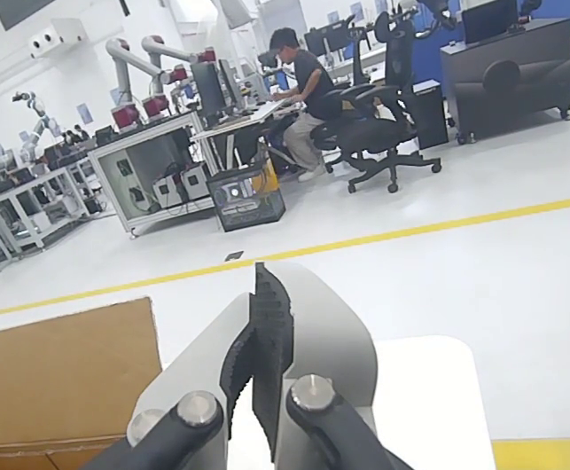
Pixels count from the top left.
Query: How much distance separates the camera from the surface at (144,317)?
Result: Roughly 1.2 ft from the viewpoint.
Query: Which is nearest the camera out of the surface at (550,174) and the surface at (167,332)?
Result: That's the surface at (167,332).
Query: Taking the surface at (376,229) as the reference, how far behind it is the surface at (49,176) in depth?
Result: Around 7.5 ft deeper.
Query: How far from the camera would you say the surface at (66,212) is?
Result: Looks like 17.2 ft.
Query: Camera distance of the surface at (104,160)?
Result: Looks like 12.5 ft.
